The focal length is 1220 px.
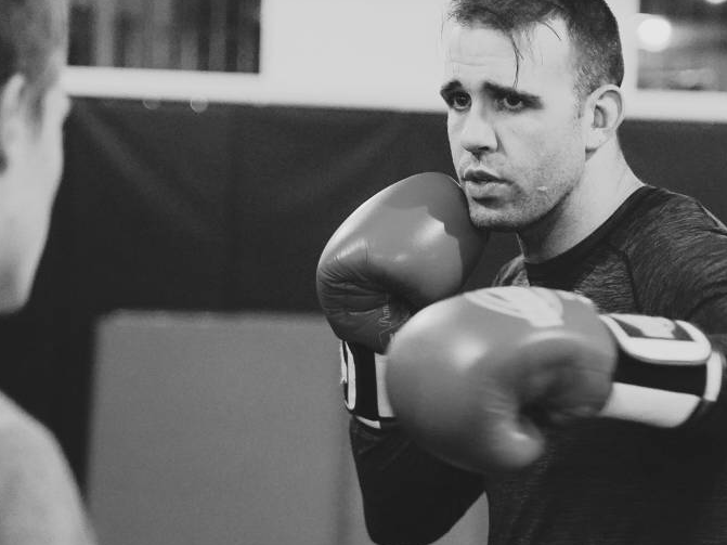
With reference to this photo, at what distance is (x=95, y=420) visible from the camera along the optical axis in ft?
14.1

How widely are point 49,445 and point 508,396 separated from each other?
50cm

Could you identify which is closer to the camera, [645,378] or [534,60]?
[645,378]

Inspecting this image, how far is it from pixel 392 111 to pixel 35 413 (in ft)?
5.52

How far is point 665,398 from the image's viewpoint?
1017 mm

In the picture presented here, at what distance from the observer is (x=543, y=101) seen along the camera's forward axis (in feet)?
4.88

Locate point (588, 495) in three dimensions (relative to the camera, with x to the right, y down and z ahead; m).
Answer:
(0.25, 0.25, 1.33)

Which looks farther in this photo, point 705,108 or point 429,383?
point 705,108

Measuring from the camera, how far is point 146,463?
14.0ft

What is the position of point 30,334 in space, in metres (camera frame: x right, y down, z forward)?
(-1.19, 0.22, 4.53)

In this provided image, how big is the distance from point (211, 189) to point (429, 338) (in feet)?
11.2

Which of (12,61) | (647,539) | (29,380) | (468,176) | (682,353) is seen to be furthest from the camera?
(29,380)

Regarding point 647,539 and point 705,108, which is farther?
point 705,108

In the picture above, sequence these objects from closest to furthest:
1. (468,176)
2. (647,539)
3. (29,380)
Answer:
(647,539)
(468,176)
(29,380)

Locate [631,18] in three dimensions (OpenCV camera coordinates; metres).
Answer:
(1.03, -0.98, 4.67)

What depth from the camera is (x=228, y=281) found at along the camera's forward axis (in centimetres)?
443

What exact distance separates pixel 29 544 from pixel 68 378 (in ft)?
13.3

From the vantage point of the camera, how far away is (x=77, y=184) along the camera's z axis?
445cm

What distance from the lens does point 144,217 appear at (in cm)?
445

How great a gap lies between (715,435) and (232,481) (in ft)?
10.9

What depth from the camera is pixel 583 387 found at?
1.02m

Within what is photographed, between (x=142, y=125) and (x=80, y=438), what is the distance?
45.5 inches

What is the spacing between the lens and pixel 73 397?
14.9 feet
